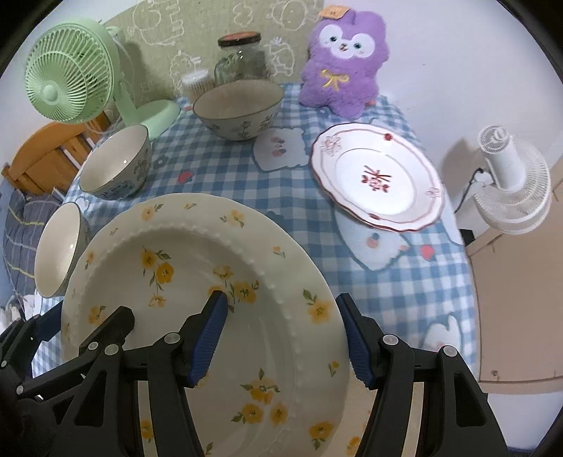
- Guess how far the spot at pixel (366, 285) is from the lens.
- 203 mm
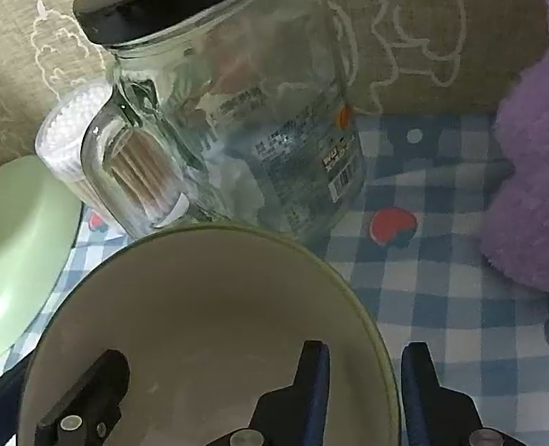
- Guess how far the spot at pixel (96, 280) is from the lens.
- 147 mm
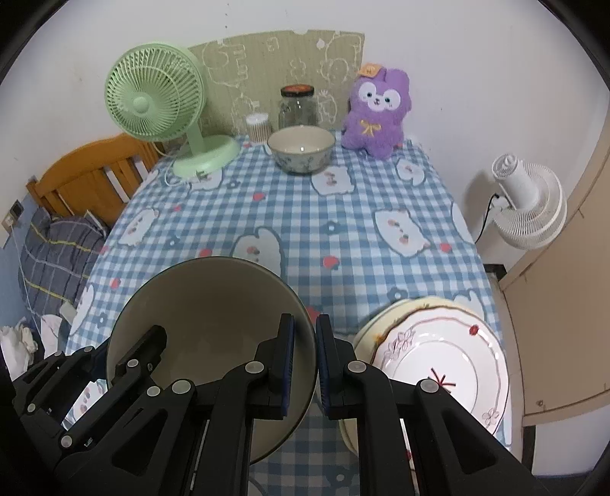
- Guess how far the spot at pixel (151, 102) is from the lens.
- 260 mm
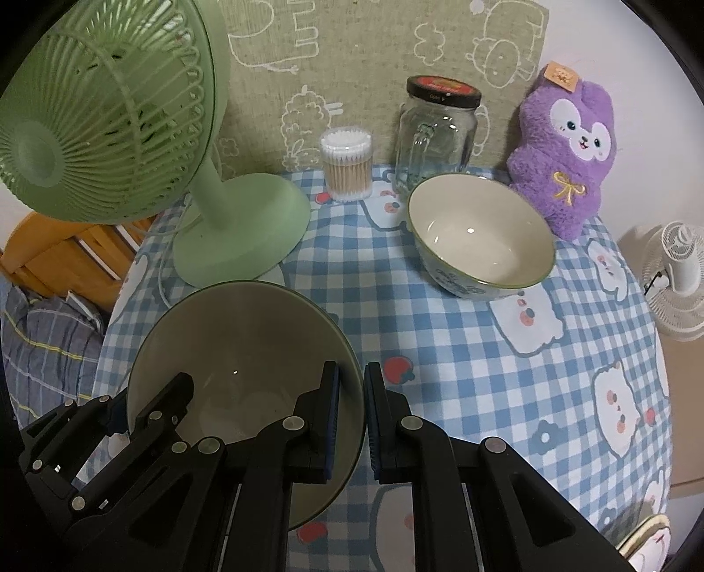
- Guess how far the spot at pixel (359, 454) is from the lens.
- 91 mm
